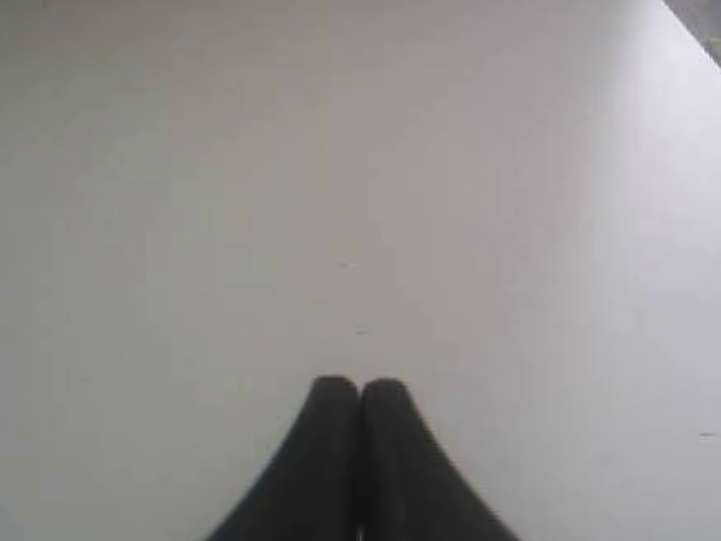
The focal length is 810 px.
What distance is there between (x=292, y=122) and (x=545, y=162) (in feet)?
0.520

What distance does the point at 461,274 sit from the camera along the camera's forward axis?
0.396 metres

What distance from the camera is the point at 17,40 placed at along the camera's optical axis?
0.606 meters

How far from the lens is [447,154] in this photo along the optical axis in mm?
485

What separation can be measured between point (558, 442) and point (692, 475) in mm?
48

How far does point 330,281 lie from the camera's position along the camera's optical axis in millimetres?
391

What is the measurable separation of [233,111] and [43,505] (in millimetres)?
299

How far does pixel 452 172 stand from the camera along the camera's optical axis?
0.469m

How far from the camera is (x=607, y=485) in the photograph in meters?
0.303

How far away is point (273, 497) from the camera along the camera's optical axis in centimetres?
8.5

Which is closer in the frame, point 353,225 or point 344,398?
point 344,398

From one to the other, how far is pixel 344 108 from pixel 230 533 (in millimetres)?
468

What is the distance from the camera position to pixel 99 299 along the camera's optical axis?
37.9cm

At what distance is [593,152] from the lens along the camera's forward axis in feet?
1.597

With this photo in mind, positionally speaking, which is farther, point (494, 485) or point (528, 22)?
point (528, 22)

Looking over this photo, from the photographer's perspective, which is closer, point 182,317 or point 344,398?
point 344,398

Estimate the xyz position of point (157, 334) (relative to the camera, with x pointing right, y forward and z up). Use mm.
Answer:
(-90, 362, -28)

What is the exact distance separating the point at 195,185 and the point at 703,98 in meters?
0.341

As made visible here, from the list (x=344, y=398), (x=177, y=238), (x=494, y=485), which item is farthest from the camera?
(x=177, y=238)

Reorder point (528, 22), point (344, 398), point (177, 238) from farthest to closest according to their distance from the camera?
point (528, 22), point (177, 238), point (344, 398)

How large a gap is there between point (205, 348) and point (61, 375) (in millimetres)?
59

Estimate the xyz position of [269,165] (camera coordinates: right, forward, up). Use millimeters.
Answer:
(-53, 471, 61)

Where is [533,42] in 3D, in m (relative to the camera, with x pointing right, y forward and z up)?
(0.132, 0.615, 0.175)
